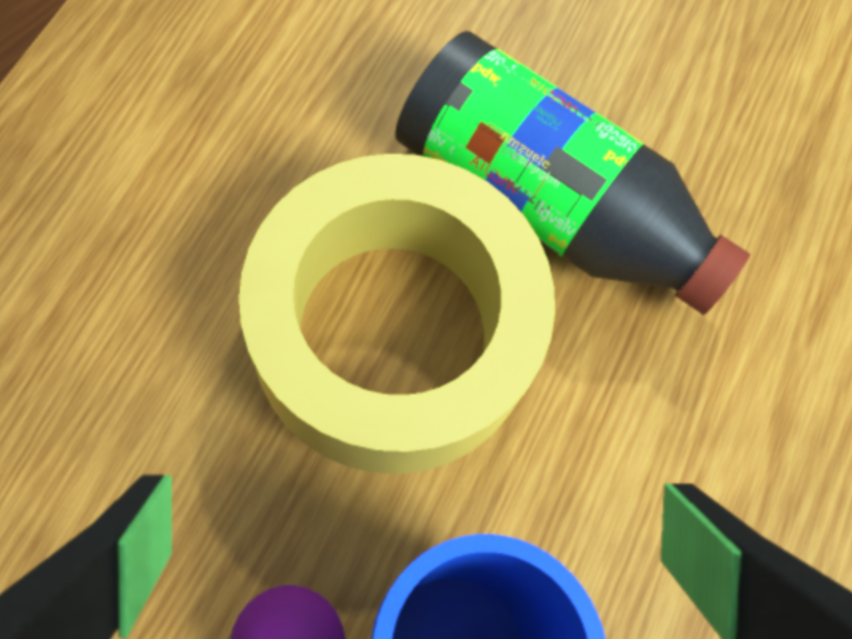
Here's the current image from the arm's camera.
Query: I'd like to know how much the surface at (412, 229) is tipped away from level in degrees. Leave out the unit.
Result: 90
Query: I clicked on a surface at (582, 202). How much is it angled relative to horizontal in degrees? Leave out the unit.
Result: 39
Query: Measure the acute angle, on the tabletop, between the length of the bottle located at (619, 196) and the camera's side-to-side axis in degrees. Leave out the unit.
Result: 37
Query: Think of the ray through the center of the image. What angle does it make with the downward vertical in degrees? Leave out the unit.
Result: 19
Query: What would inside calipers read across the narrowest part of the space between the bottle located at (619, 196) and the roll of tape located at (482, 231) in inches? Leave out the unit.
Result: 0.2
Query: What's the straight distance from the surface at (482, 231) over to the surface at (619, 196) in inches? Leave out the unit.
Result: 2.1
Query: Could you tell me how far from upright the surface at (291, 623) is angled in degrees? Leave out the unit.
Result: 68
